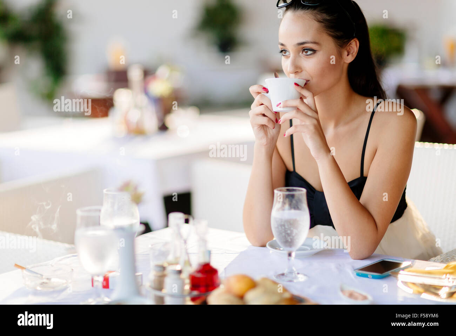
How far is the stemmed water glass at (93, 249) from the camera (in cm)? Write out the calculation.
Endpoints: (95, 206), (95, 304)
True size ≈ 17.5 cm
Apparent size = 304 - 206 = 98 px
Focal length ≈ 480 px
Distance = focal length * true size / apparent size = 480 * 17.5 / 98 = 85.7 cm
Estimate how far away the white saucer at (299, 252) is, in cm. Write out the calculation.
Endpoints: (266, 247), (320, 244)
True size ≈ 13.6 cm
Apparent size = sqrt((320 - 266)^2 + (247 - 244)^2) = 54 px
Distance = focal length * true size / apparent size = 480 * 13.6 / 54 = 120.9 cm
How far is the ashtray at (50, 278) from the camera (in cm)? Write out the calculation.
Endpoints: (22, 275), (72, 277)
True size ≈ 10.9 cm
Apparent size = sqrt((72 - 22)^2 + (277 - 275)^2) = 50 px
Distance = focal length * true size / apparent size = 480 * 10.9 / 50 = 104.6 cm
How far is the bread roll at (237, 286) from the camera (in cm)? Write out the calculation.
Endpoints: (228, 293), (248, 276)
True size ≈ 4.7 cm
Apparent size = sqrt((248 - 228)^2 + (293 - 276)^2) = 26 px
Distance = focal length * true size / apparent size = 480 * 4.7 / 26 = 86.8 cm
